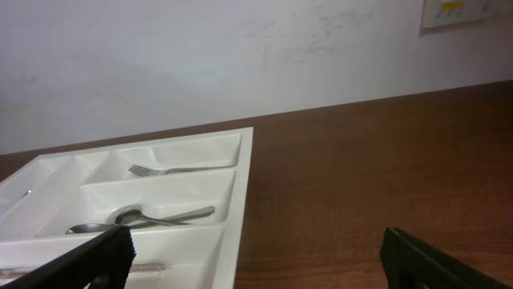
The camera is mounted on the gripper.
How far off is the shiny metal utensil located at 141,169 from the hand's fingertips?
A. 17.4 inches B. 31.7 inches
A.
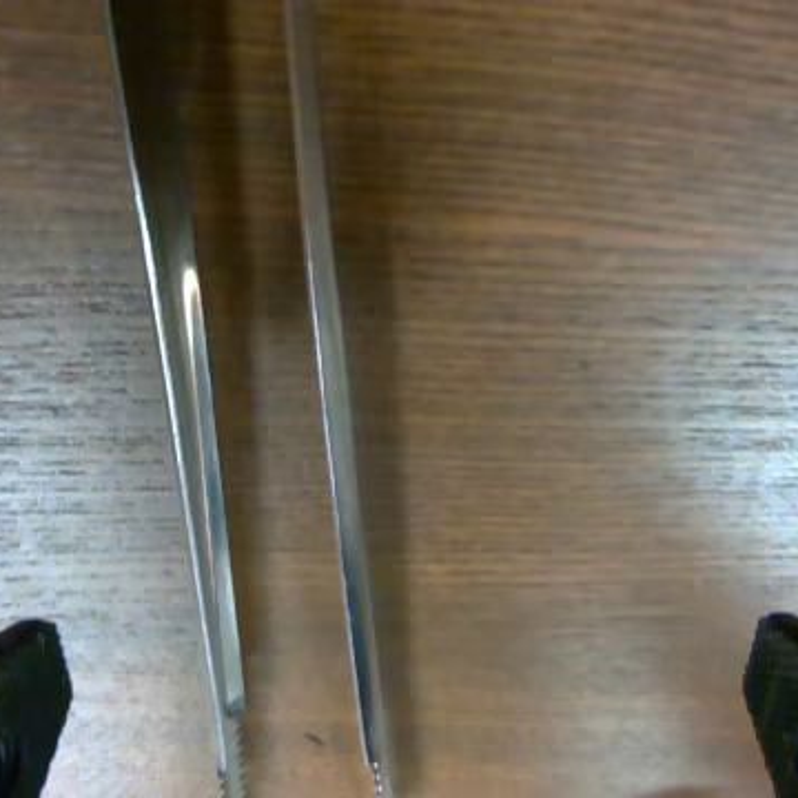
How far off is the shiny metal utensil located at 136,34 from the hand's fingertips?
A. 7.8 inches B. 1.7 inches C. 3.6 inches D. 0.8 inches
C.
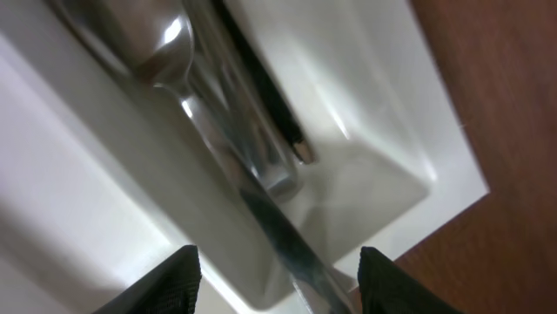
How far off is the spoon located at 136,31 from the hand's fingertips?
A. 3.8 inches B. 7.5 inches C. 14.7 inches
A.
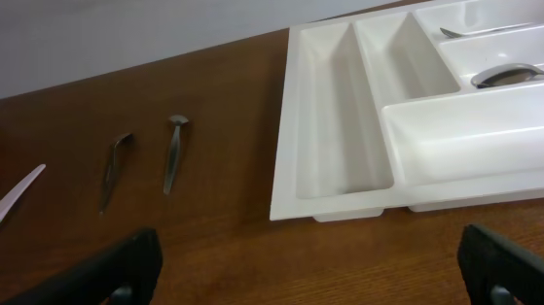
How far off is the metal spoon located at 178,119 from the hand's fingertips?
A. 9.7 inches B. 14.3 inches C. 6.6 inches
B.
